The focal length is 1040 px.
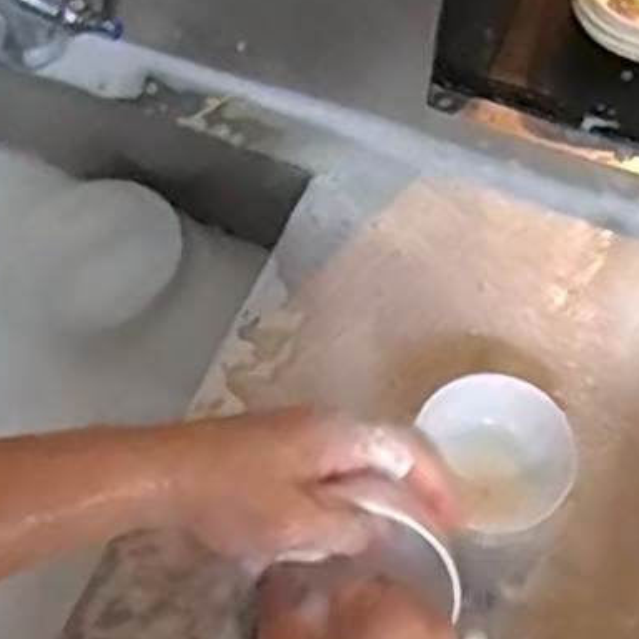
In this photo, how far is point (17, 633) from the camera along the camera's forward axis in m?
0.81

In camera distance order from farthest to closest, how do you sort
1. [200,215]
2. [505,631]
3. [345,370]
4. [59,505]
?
[200,215]
[345,370]
[505,631]
[59,505]

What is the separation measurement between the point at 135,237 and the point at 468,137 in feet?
1.01

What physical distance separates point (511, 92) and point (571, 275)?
15.4 centimetres

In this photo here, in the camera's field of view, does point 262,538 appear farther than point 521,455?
No

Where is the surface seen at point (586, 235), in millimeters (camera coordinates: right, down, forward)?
(210, -66, 804)

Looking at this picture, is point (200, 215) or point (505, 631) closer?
point (505, 631)

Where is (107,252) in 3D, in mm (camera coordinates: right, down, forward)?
(-185, -60, 926)

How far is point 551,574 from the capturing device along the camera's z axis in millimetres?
686

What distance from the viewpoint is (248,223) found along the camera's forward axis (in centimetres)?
103.4

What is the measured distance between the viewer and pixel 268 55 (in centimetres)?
86.2

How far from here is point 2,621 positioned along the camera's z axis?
815 millimetres

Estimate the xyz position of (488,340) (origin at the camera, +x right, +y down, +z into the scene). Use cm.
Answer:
(12.6, 1.5, 77.3)

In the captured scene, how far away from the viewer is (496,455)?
697 mm

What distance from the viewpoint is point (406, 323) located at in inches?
30.56

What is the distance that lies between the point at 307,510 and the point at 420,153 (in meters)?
0.44

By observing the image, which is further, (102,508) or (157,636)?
(157,636)

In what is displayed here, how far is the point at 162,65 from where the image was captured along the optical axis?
883 millimetres

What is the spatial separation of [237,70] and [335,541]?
1.696ft

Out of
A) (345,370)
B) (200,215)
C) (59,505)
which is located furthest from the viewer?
(200,215)

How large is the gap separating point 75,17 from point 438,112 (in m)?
0.30

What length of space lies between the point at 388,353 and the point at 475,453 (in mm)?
105

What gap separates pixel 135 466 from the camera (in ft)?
1.56
